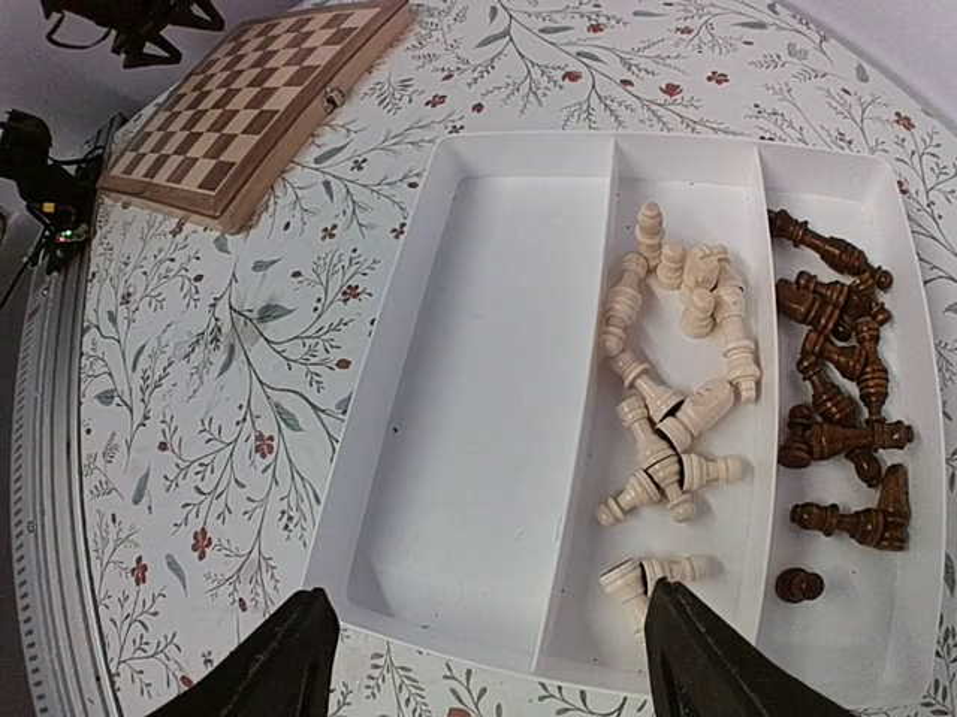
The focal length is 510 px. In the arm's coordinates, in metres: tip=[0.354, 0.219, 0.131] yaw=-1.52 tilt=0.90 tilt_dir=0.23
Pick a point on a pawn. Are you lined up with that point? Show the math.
Pawn: pixel (669, 269)
Where the gripper would land if lowered straight down: (548, 596)
Error right in the picture ~ 0.069 m
Error up in the picture ~ 0.145 m
Picture right, in the arm's axes = (cos(yaw), sin(yaw)) = (cos(-1.52), sin(-1.52)) = (0.051, -0.999)
Picture up, in the arm's axes = (-sin(yaw), cos(yaw)) = (0.999, 0.051)
Move = error right * picture right + error up * picture up = 0.069 * (0.051, -0.999) + 0.145 * (0.999, 0.051) = (0.148, -0.062) m
Goal = tip + move = (0.354, 0.219) + (0.148, -0.062) = (0.502, 0.157) m
Length of the move = sqrt(0.148**2 + (-0.062)**2) = 0.160 m
Lined up (within 0.02 m)? 0.160 >= 0.02, so no
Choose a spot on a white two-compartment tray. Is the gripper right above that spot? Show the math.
White two-compartment tray: pixel (464, 548)
Where the gripper would land if lowered straight down: (548, 596)
Error right in the picture ~ -0.041 m
Error up in the picture ~ 0.022 m
Picture right, in the arm's axes = (cos(yaw), sin(yaw)) = (cos(-1.52), sin(-1.52)) = (0.051, -0.999)
Picture up, in the arm's axes = (-sin(yaw), cos(yaw)) = (0.999, 0.051)
Move = error right * picture right + error up * picture up = -0.041 * (0.051, -0.999) + 0.022 * (0.999, 0.051) = (0.020, 0.042) m
Goal = tip + move = (0.354, 0.219) + (0.020, 0.042) = (0.374, 0.261) m
Length of the move = sqrt(0.020**2 + 0.042**2) = 0.047 m
Lined up (within 0.02 m)? 0.047 >= 0.02, so no
